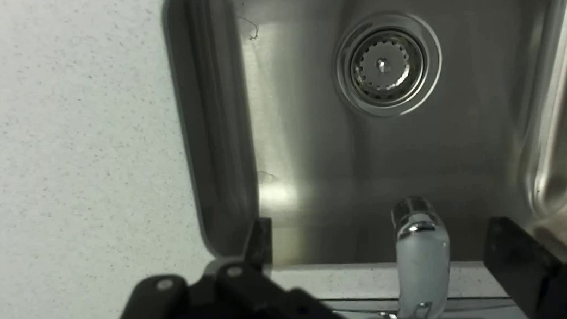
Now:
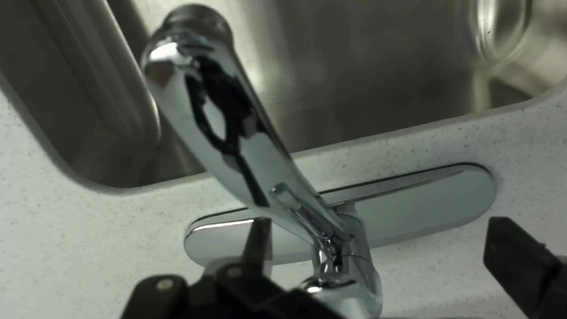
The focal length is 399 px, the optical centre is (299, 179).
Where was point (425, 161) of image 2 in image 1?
[486, 289]
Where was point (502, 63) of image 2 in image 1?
[550, 219]
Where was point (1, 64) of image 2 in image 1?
[193, 159]
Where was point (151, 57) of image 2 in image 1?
[406, 227]
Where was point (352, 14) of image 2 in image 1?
[431, 156]
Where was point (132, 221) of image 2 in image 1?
hidden
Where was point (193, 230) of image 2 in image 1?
hidden
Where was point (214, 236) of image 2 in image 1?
hidden
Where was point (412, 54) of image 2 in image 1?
[474, 195]
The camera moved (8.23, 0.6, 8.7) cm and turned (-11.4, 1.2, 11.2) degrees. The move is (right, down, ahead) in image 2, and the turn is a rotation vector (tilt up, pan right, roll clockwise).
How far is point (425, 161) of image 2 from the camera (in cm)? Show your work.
Match in image 1: (486, 289)
Lens distortion: small
Without the rotation = (486, 289) rotated by (11.4, -1.2, -11.2) degrees = (481, 171)
Shift in x = 481 - 425 = 56 px
Pixels from centre = 481 - 299 = 182 px
Depth = (focal length · move right - pixels from centre · move ahead) / shift = (399 · 8.23 - 182 · 8.7) / 56 = (3283.77 - 1583.4) / 56 = 1700.37 / 56 = 30.4 cm
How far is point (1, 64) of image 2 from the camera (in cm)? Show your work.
Match in image 1: (193, 159)
Lens distortion: small
Without the rotation = (193, 159) rotated by (11.4, -1.2, -11.2) degrees = (171, 101)
Shift in x = 171 - 1 = 170 px
Pixels from centre = 171 - 299 = -128 px
Depth = (focal length · move right - pixels from centre · move ahead) / shift = (399 · 8.23 - (-128) · 8.7) / 170 = (3283.77 - (-1113.6)) / 170 = 4397.37 / 170 = 25.9 cm
